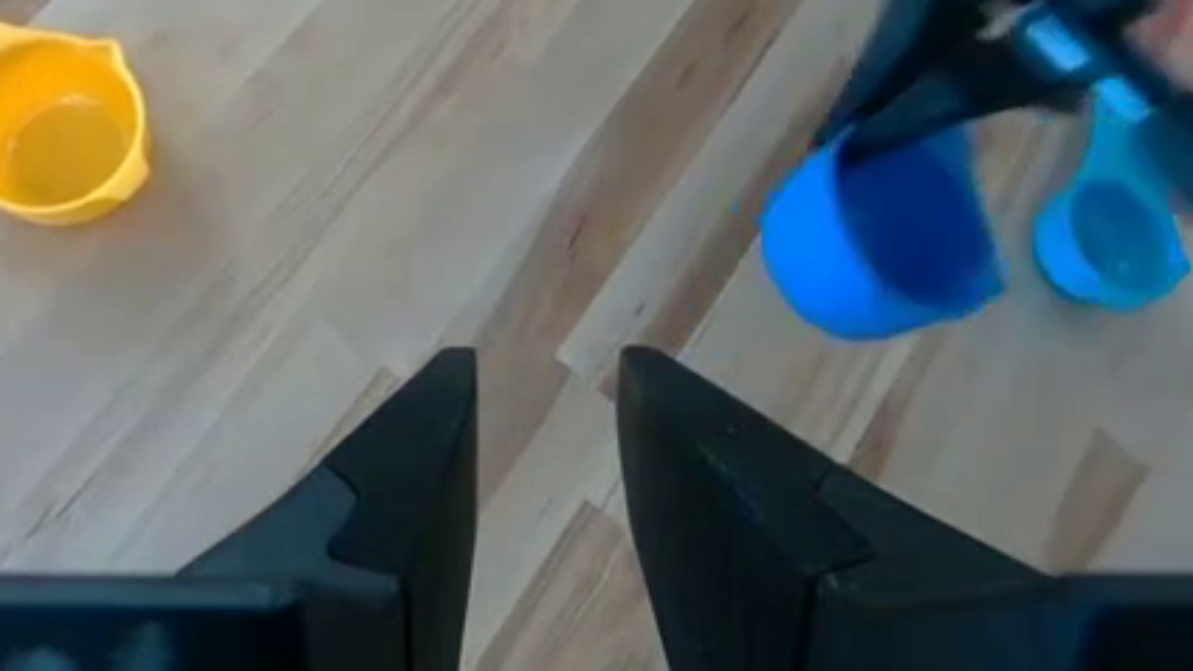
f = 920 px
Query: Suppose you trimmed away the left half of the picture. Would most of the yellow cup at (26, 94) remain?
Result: no
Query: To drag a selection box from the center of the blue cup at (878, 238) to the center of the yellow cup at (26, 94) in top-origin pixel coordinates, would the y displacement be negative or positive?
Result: negative
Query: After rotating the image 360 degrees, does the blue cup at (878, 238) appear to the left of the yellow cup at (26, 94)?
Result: no
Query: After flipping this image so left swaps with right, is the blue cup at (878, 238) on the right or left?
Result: left
